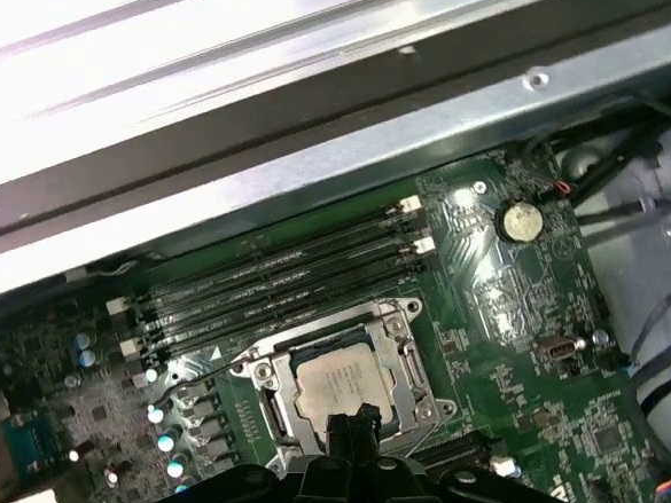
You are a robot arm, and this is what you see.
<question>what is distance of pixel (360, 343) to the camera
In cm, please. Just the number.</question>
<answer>23</answer>
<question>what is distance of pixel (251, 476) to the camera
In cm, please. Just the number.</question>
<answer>10</answer>
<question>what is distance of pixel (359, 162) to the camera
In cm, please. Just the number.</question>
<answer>8</answer>
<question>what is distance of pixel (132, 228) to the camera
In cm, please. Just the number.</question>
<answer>8</answer>
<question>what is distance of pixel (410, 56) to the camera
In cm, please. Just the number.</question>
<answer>8</answer>
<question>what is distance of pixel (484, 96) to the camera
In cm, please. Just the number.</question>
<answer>8</answer>
